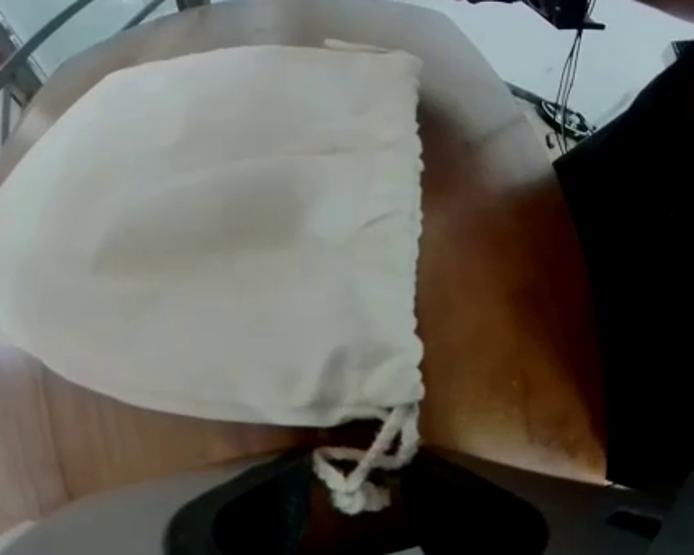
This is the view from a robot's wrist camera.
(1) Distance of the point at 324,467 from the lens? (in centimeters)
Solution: 7.9 centimeters.
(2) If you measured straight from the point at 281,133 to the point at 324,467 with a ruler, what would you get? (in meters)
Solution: 0.162 meters.
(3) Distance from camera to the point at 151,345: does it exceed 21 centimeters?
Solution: Nope.
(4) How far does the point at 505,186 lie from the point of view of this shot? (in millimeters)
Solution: 152 millimeters.
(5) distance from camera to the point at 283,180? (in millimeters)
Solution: 116 millimeters.
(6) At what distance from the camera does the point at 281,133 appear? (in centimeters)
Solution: 12.6 centimeters.
